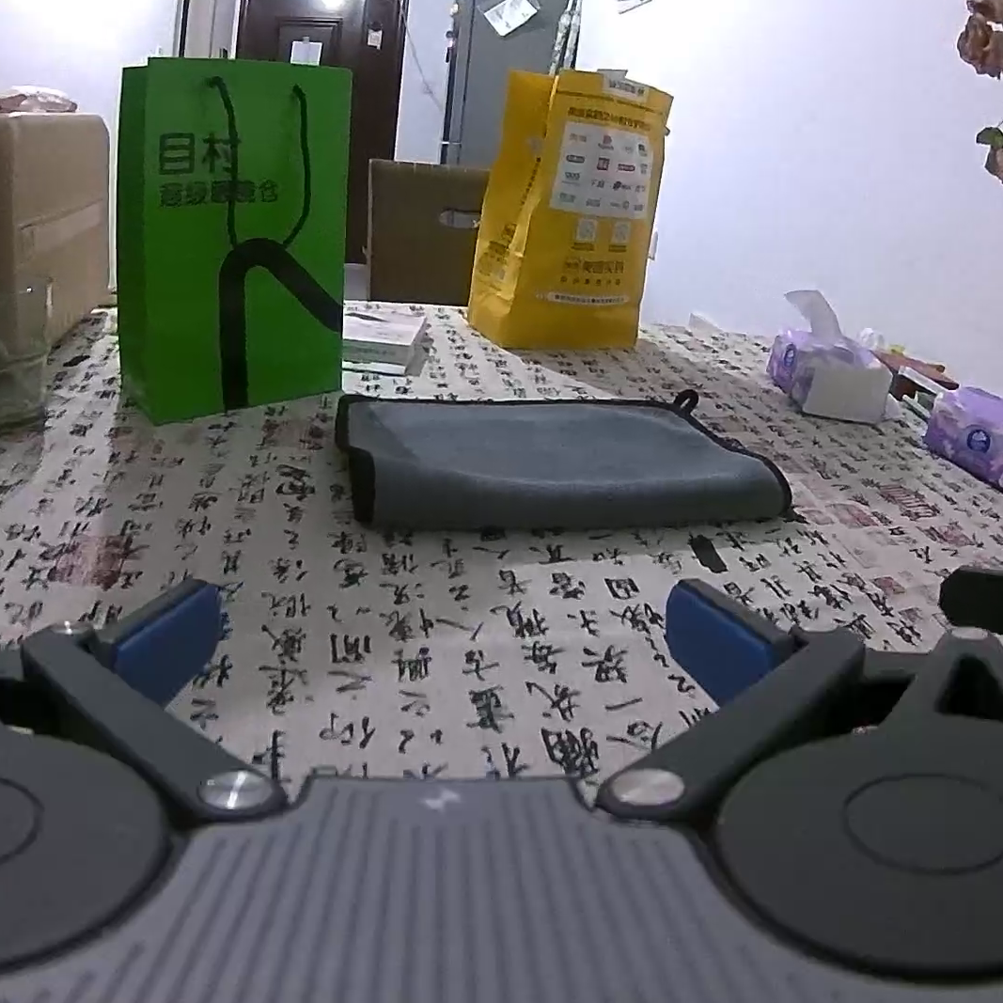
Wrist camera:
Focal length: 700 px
narrower than 9.3 cm, the yellow bag at (571, 195)? No.
Give me the depth of the green paper bag at (231, 192). (Unit: centimetres) Digits only. 48.0
How far into the scene is the yellow bag at (571, 195), counting from the camera? (Unit: centimetres) Digits only. 69.9
Checking: how far is the green paper bag at (231, 192) from the yellow bag at (571, 195)? (Unit: centimetres) Digits only. 36.7
